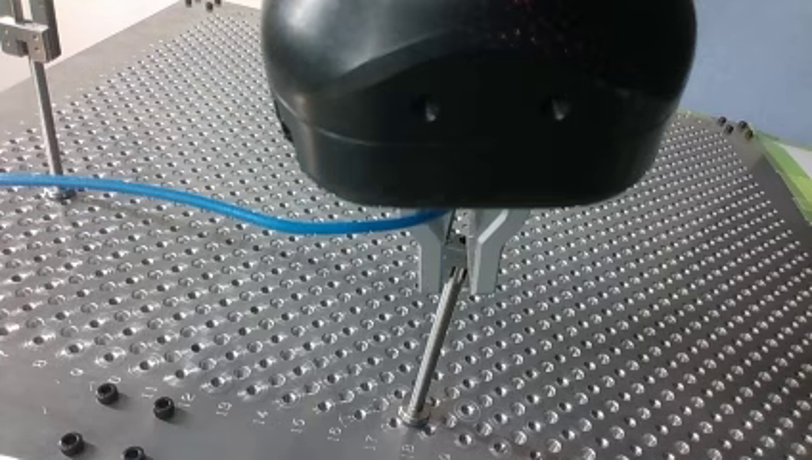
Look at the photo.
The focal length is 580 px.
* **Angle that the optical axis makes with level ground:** 35°
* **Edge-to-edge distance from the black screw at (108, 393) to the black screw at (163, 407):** 2.0 centimetres
